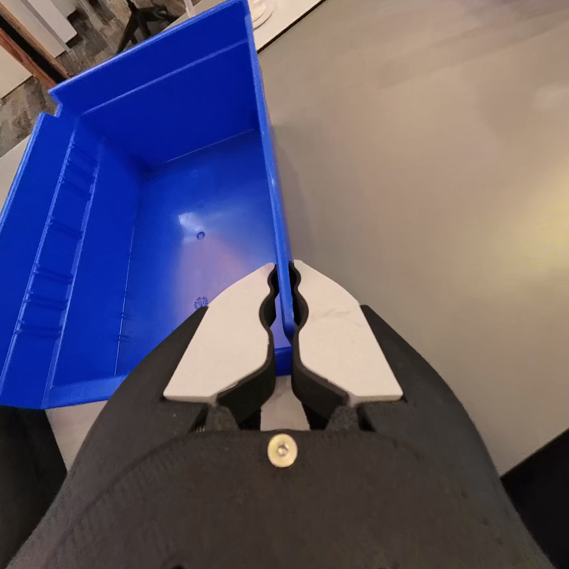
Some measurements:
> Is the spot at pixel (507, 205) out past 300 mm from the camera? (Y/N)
N
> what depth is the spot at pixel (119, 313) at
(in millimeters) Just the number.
236
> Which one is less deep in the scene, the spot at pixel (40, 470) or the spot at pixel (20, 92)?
spot at pixel (40, 470)
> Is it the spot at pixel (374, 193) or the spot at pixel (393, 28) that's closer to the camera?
spot at pixel (374, 193)
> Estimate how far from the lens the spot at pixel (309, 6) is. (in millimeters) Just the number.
338
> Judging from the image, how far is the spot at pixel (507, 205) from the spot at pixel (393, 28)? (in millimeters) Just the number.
267
